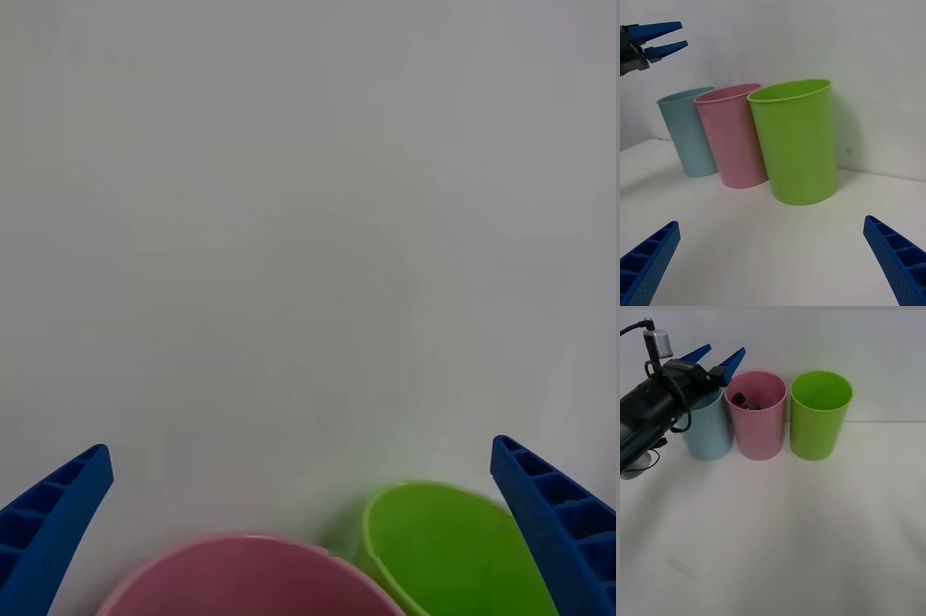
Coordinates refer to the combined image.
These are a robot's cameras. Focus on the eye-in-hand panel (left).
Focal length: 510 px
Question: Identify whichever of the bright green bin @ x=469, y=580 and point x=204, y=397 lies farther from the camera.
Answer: the bright green bin @ x=469, y=580

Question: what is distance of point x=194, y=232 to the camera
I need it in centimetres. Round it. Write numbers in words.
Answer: twenty-four centimetres

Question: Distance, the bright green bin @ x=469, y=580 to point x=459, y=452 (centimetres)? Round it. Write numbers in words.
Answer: ten centimetres

